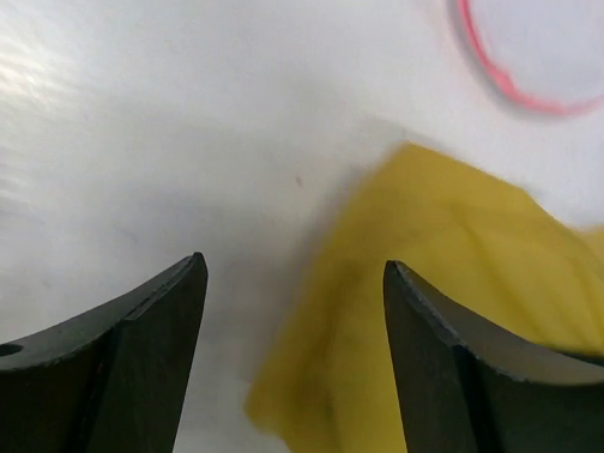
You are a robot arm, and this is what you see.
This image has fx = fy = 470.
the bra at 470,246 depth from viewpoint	9.8 inches
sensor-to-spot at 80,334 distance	3.3 inches
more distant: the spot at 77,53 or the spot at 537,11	The spot at 537,11
